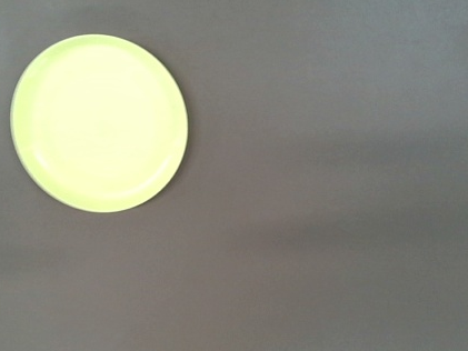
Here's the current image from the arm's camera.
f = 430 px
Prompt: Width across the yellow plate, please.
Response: 18.6 cm

